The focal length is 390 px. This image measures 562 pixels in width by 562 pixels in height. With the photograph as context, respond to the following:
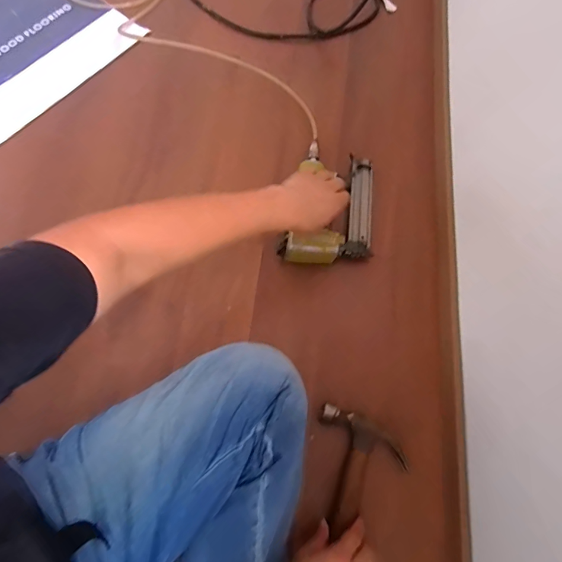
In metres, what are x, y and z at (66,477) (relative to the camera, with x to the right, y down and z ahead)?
(-0.257, 0.236, 0.465)

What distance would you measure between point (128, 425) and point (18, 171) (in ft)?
2.07

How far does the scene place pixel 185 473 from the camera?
46.2cm

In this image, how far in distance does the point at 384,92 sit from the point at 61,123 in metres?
0.72

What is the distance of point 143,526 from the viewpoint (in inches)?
17.87

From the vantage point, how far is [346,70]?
89.9cm

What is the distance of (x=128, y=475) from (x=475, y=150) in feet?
2.83

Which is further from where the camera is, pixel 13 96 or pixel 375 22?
pixel 375 22

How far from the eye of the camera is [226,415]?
1.560 ft

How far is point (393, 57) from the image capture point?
915mm

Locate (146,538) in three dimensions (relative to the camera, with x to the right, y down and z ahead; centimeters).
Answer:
(-15.8, 30.2, 45.5)

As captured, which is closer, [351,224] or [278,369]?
[278,369]

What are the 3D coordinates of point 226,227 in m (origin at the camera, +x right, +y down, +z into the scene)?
(-0.063, -0.062, 0.452)

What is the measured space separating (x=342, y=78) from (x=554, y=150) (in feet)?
1.50

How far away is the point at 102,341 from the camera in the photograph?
2.186ft

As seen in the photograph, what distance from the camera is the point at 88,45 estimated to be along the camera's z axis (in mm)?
903

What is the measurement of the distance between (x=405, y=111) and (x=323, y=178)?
1.281 feet

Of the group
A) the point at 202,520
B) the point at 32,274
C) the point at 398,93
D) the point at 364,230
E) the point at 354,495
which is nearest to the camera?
the point at 32,274

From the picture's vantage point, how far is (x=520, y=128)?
762mm

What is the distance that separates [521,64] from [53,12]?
41.42 inches

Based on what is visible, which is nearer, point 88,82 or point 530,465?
point 530,465

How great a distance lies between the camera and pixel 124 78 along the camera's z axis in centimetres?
88.3

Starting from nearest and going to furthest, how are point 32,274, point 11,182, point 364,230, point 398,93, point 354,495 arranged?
point 32,274 → point 354,495 → point 364,230 → point 11,182 → point 398,93
